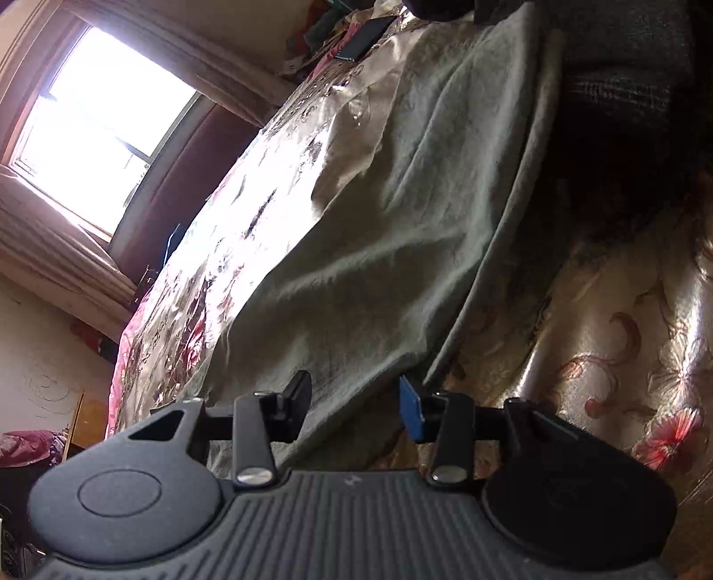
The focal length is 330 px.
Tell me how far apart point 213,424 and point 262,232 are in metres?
0.360

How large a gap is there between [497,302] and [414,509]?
118mm

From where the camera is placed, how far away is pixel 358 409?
0.468 feet

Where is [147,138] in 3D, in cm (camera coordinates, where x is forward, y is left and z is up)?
(190.1, 150.1, 117.8)

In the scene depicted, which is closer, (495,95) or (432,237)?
(495,95)

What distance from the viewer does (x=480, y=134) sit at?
0.464 ft

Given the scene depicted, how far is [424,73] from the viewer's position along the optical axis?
17.3 centimetres

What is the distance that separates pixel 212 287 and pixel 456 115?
413mm

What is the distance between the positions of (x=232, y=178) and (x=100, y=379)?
2.138m

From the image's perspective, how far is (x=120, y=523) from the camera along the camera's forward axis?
0.036m

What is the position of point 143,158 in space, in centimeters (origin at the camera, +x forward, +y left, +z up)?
(193.7, 152.5, 103.2)

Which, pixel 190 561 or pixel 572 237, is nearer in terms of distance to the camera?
pixel 190 561

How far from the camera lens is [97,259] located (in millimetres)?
1870

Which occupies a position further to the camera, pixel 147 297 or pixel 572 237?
pixel 147 297

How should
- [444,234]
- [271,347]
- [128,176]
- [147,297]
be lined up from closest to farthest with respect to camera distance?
[444,234] → [271,347] → [147,297] → [128,176]

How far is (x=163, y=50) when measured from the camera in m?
1.396

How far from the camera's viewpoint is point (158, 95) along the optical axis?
1757 mm

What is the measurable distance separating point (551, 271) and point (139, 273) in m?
2.499

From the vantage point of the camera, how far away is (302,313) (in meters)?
0.219

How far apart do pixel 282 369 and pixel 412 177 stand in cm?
14.6

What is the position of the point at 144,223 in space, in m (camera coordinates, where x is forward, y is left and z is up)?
(1.950, 1.441, 0.525)

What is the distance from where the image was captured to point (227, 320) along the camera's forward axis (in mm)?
359

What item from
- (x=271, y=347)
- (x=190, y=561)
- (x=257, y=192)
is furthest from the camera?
(x=257, y=192)
